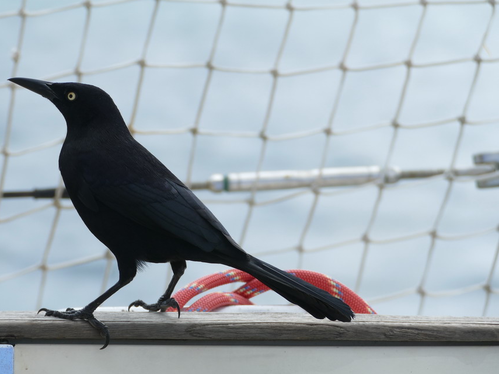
**The black bird — real length? Reply in plain English.**
The actual length of the black bird is close to 25.0 centimeters.

**Estimate the distance from the camera to the black bird. Reply in plain English.**
Relative to the camera, the black bird sits at a depth of 71.1 centimeters.

